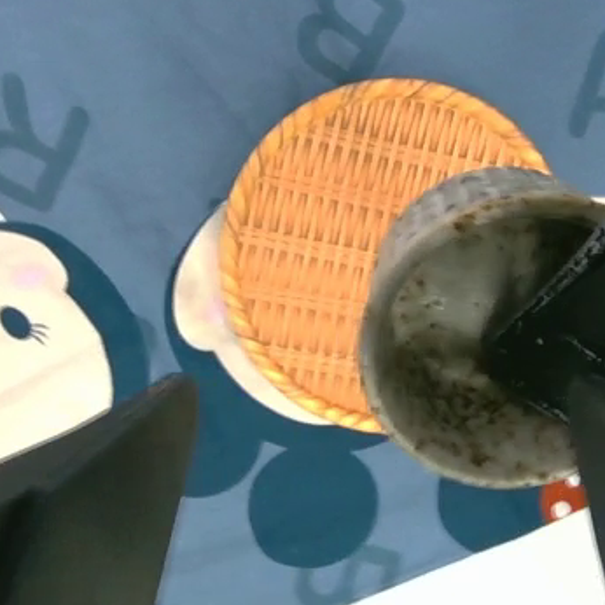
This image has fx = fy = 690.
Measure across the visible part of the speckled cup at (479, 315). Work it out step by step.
Actual size ≈ 7.1 cm
Edge pixels: (456, 477), (500, 169)
Apparent size = √((500 − 456)² + (477 − 169)²) = 311 px
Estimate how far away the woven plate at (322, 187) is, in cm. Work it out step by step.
Actual size ≈ 16.9 cm
Edge pixels: (264, 373), (445, 86)
Apparent size = √((445 − 264)² + (373 − 86)²) = 339 px
Depth = focal length × actual size ÷ apparent size = 690 × 16.9 ÷ 339 = 34.4 cm
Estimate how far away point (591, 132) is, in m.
0.369
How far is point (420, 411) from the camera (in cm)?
15.8
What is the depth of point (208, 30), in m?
0.342
